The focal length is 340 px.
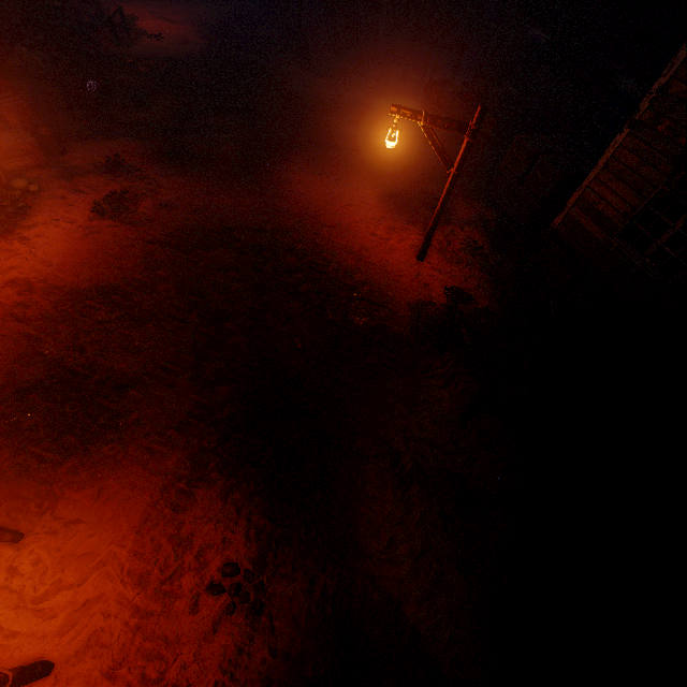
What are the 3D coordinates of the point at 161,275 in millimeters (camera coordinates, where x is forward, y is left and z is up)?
(7109, 3766, 1411)

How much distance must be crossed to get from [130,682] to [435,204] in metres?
11.4

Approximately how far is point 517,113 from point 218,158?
9.76 metres

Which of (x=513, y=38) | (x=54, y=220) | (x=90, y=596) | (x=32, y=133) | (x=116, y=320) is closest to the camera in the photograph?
(x=90, y=596)

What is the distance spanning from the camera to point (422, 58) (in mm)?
17359

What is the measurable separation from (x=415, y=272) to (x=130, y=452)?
6.76 meters

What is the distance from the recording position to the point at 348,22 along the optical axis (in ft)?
49.9

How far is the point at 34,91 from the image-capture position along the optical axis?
993cm

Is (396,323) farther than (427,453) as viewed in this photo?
Yes

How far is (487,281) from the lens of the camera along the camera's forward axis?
852cm

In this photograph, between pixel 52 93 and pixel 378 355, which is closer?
pixel 378 355

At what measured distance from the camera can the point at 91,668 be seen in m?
3.73

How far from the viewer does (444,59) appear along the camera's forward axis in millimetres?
17703

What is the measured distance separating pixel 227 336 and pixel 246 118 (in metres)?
9.19

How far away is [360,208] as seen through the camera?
9.56m

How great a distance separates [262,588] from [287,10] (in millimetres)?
22669

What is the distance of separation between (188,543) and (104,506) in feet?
4.10

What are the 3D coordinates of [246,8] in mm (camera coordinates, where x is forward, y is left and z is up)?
(19391, 5484, 18936)

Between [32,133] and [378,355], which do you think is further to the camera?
[32,133]

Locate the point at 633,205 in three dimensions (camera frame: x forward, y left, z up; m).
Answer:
(6.54, -5.53, 2.63)

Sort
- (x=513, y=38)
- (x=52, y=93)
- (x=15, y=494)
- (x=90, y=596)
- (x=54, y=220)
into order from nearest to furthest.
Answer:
1. (x=90, y=596)
2. (x=15, y=494)
3. (x=54, y=220)
4. (x=52, y=93)
5. (x=513, y=38)

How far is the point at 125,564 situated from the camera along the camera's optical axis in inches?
168

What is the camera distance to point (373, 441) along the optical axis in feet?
18.7
